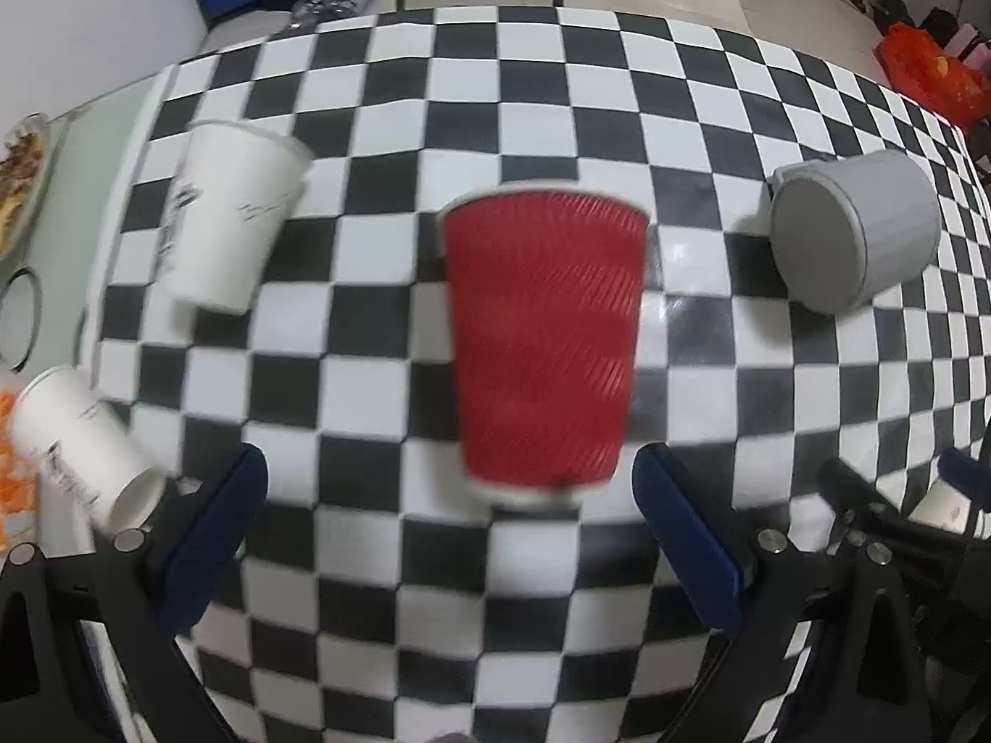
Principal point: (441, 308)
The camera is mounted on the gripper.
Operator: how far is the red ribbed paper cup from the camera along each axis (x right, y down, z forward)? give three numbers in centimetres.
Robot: (3.3, 0.9, 15.0)
